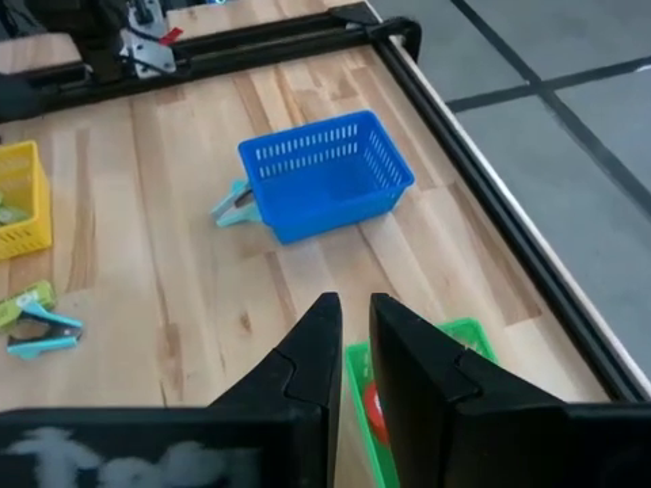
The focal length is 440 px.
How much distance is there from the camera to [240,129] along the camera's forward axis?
55.5 centimetres

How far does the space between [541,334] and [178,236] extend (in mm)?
374

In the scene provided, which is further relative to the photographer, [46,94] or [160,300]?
[46,94]

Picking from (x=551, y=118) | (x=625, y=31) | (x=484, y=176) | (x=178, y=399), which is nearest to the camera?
(x=178, y=399)

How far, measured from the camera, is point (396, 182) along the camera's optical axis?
0.460 meters

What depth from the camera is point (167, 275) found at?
441mm

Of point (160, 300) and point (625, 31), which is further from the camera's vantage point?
point (625, 31)

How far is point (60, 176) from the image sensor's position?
511 mm

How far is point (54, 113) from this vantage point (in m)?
0.569

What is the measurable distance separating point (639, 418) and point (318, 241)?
1.413 feet

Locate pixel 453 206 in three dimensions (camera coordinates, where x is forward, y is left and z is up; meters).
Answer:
(0.492, -0.142, 0.041)

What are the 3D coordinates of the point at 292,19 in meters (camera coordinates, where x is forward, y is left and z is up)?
(0.663, 0.050, 0.339)

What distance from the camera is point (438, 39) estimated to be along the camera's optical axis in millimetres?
2174

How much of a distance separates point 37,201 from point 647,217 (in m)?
1.889

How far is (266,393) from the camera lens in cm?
6.1

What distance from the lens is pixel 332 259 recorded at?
0.454 metres

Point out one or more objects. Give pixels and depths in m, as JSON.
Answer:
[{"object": "blue bin", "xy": [327, 172], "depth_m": 0.515}]

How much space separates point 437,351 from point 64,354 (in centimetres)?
41.9
